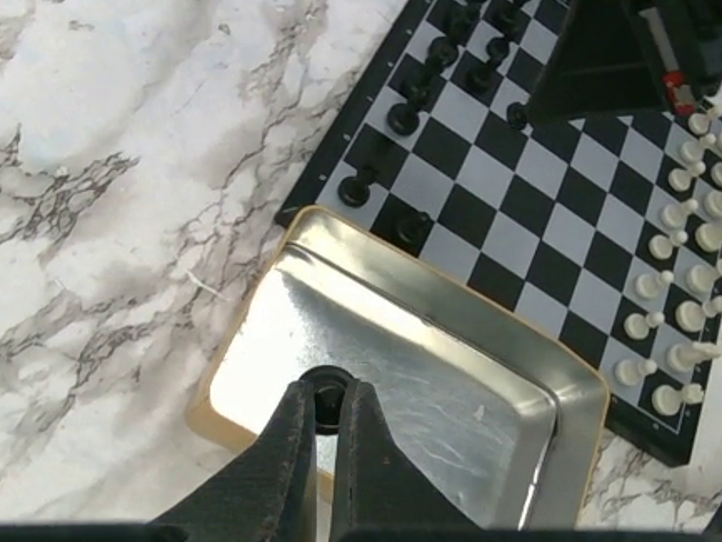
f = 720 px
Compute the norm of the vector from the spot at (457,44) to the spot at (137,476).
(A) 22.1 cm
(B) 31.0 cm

(B) 31.0 cm

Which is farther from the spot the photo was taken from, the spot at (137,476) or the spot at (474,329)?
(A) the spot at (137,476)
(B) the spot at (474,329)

(B) the spot at (474,329)

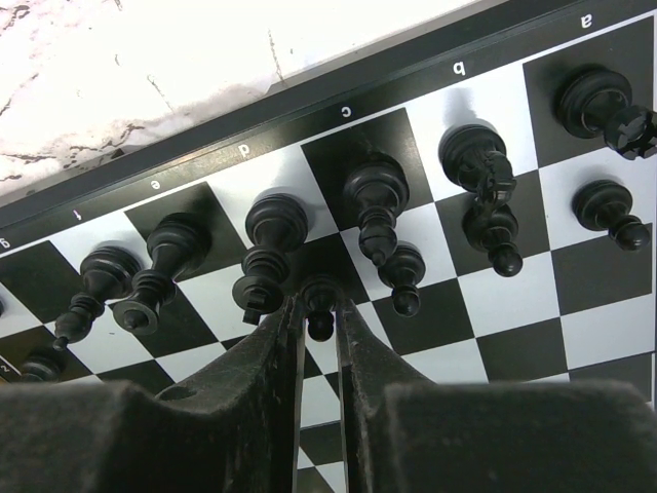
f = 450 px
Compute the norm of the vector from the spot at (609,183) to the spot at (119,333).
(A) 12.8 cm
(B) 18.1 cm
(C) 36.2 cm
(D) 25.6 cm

(B) 18.1 cm

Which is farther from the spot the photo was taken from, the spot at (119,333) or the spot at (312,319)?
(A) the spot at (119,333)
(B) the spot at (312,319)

(A) the spot at (119,333)

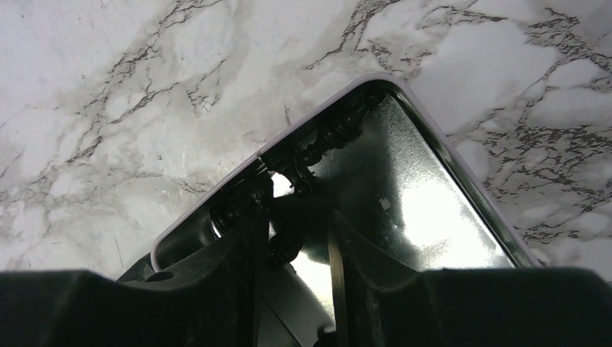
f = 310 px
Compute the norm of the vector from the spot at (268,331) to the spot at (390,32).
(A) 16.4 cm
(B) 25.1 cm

(A) 16.4 cm

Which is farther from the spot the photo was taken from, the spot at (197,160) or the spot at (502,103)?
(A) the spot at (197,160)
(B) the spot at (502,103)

(A) the spot at (197,160)

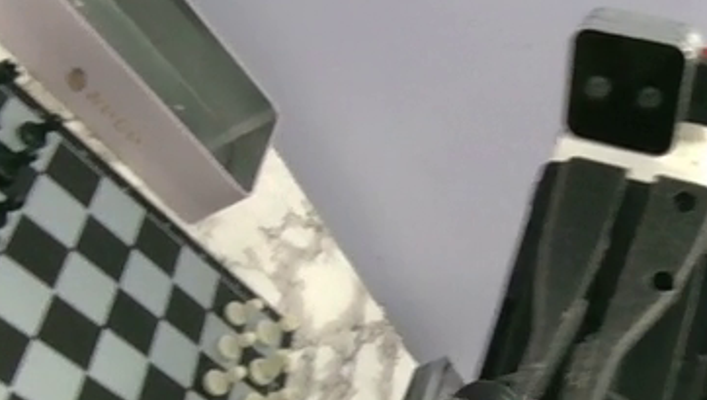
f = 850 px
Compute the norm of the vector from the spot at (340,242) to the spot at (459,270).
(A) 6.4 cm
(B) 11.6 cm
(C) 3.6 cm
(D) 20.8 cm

(B) 11.6 cm

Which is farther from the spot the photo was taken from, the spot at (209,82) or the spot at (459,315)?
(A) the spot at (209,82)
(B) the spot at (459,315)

(B) the spot at (459,315)

